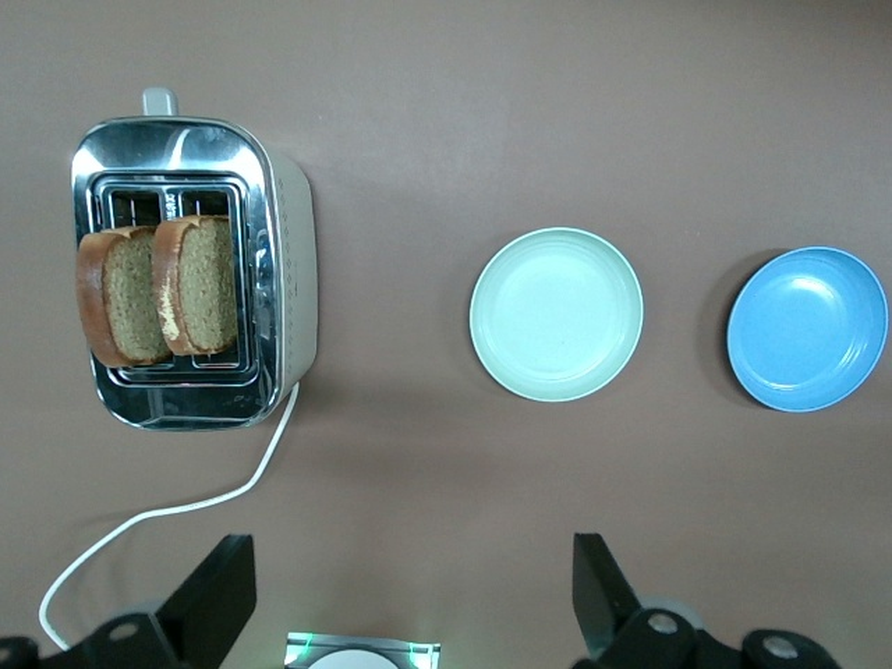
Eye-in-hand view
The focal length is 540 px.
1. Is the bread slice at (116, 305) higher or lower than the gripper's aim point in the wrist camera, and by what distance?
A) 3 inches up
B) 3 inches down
A
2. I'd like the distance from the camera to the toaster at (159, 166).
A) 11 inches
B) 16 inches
B
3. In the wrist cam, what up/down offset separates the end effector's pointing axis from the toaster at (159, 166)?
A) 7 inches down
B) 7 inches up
B
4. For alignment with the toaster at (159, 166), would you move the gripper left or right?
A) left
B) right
A
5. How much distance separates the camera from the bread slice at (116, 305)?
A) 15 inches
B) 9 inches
A
